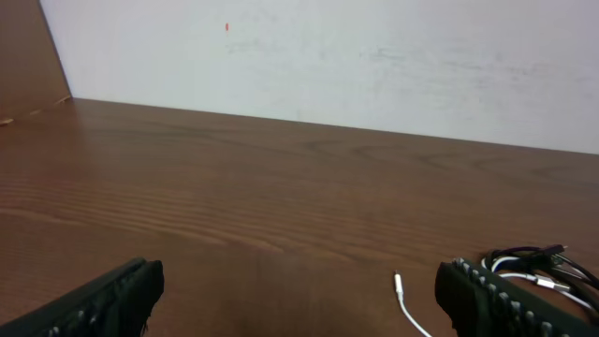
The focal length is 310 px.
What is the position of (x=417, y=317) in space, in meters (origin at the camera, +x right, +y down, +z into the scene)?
(0.102, 0.131, 0.267)

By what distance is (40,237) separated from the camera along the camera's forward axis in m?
0.312

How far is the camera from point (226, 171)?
0.442m

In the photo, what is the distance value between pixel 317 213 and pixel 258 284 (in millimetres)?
122

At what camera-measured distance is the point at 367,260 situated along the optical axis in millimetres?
319

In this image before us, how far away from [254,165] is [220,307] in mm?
238

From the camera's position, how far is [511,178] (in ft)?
1.607

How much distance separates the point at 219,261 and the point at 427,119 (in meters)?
0.475

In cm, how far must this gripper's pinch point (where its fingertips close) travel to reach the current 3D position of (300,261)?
22.4

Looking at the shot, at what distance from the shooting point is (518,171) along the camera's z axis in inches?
20.09

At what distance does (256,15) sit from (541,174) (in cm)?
55.6

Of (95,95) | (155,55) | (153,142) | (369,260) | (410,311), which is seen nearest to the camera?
(410,311)

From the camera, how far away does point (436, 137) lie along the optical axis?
605 millimetres

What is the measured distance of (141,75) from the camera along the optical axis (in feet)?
1.967

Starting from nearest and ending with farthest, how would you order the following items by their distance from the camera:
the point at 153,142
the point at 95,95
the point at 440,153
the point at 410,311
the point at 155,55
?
the point at 410,311
the point at 153,142
the point at 440,153
the point at 155,55
the point at 95,95

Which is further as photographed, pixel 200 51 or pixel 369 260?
pixel 200 51

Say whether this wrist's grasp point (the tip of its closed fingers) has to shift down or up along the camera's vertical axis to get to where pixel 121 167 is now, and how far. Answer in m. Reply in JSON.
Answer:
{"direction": "up", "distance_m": 0.037}

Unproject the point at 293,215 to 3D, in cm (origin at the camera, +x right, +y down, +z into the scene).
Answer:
(-1.0, 5.7, 37.2)

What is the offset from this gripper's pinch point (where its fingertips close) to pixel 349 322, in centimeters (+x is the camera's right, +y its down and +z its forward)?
(4.2, 9.7, 16.3)

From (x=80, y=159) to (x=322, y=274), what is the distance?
1.280ft

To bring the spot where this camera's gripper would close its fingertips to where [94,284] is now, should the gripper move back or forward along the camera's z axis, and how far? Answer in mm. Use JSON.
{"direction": "back", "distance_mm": 24}

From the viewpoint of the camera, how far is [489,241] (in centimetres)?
35.7

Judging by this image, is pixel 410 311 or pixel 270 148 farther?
pixel 270 148

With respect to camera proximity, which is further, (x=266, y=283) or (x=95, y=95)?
(x=95, y=95)

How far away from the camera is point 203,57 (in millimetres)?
570

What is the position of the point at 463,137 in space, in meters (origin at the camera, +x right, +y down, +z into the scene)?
(0.322, -0.064, 0.602)

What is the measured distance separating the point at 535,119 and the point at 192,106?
671 mm
